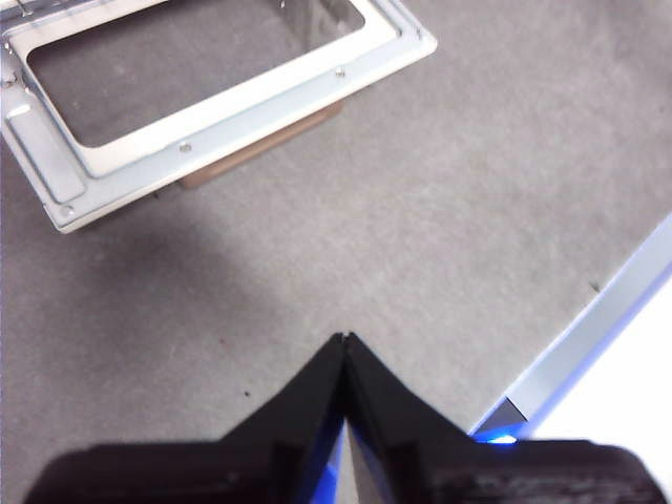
The camera sees the surface at [419, 339] at a depth of 328 millimetres.
The camera sees the surface at [108, 480] at a depth of 53 millimetres.
The camera sees the surface at [506, 48] at a depth of 440 millimetres.
The camera sees the surface at [99, 144] at a depth of 337 millimetres.
The camera sees the surface at [171, 293] at a depth of 310 millimetres.
The camera sees the surface at [279, 61] at a depth of 390 millimetres.
The distance of the surface at [171, 293] from the surface at [419, 339] is about 168 millimetres.
Looking through the camera, the surface at [57, 281] is about 300 millimetres away.
